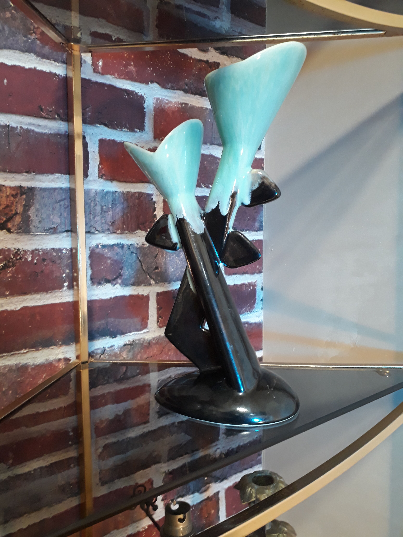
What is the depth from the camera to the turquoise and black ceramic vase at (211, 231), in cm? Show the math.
Opposite edges: (218, 68), (211, 422)
True size across the view ≈ 33.8 cm
Apparent size = √((218 - 211)² + (422 - 68)²) = 354 px
Focal length ≈ 420 px
Distance from the camera = focal length · true size / apparent size = 420 · 33.8 / 354 = 40.1 cm
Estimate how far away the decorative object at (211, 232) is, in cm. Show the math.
Opposite edges: (238, 62), (231, 428)
True size across the view ≈ 37.4 cm
Apparent size = √((238 - 231)² + (428 - 62)²) = 366 px
Distance from the camera = focal length · true size / apparent size = 420 · 37.4 / 366 = 42.9 cm
